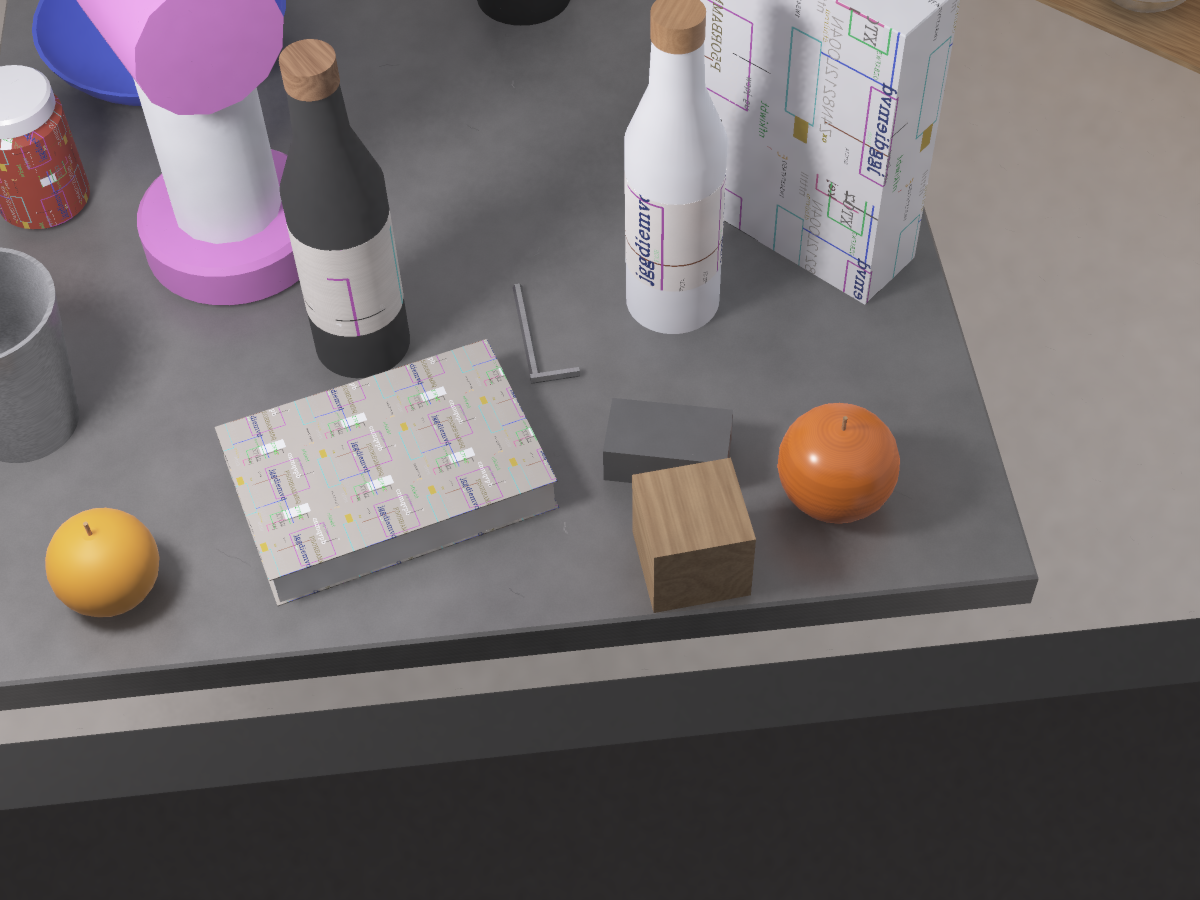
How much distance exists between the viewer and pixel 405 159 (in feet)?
3.981

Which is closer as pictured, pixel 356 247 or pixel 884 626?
pixel 356 247

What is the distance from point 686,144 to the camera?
99.3cm

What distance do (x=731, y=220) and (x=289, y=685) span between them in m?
0.919

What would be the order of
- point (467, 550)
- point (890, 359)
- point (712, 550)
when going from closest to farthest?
point (712, 550), point (467, 550), point (890, 359)

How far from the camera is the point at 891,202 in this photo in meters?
1.064

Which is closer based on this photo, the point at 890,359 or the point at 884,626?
the point at 890,359

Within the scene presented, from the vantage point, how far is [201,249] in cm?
111.8

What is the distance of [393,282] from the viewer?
105.4cm

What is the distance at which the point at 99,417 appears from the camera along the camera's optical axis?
42.60 inches

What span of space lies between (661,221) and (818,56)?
0.130m

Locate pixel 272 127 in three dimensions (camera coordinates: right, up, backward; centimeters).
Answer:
(-23.0, 22.7, -123.6)

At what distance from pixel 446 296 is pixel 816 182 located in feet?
0.813

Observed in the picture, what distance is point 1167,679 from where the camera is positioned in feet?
1.601

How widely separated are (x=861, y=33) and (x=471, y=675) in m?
1.061

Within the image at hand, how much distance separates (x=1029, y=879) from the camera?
589mm

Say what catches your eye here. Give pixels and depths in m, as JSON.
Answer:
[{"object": "bottle", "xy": [339, 223], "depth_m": 0.988}, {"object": "hex key", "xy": [531, 347], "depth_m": 1.102}]

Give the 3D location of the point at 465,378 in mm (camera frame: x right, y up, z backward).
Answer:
(-81, 43, -1059)
